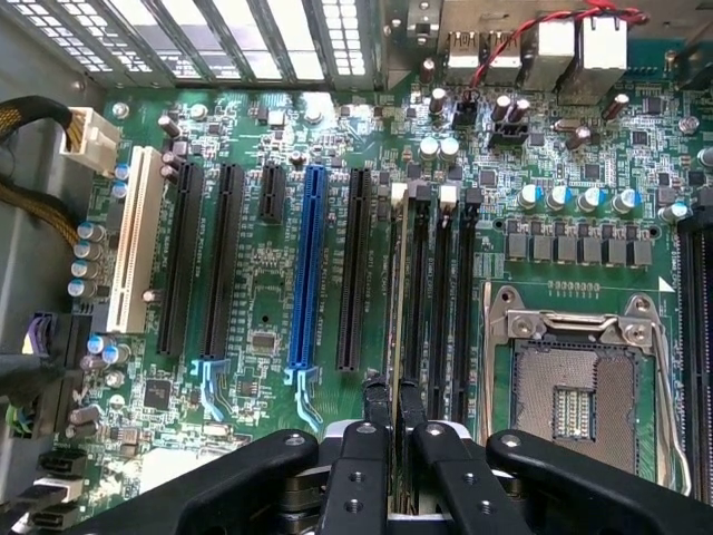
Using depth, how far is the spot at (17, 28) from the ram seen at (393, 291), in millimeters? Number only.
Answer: 193
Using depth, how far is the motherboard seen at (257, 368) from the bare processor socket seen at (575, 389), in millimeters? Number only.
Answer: 137
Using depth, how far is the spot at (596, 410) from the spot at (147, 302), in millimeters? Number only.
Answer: 201
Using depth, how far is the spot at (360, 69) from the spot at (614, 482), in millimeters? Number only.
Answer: 179
